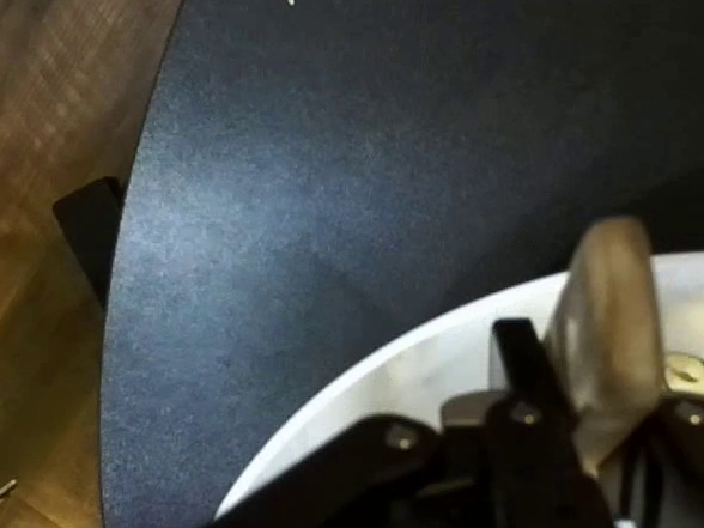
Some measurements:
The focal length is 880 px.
Need to know the nearer one: point <79, 62> or point <627, 370>.
Answer: point <627, 370>
Where along the depth axis is point <382, 147>, counting from the camera? Answer in cm. Digits only.
Answer: 38.3
what is distance of point <98, 114> to the camera
Answer in cm. Digits only.
Answer: 122.2
Depth of point <639, 59> from the viewer? Answer in cm. Digits only.
Answer: 35.9
Is the camera closer to point <661, 495> than to point <359, 0>?
Answer: yes
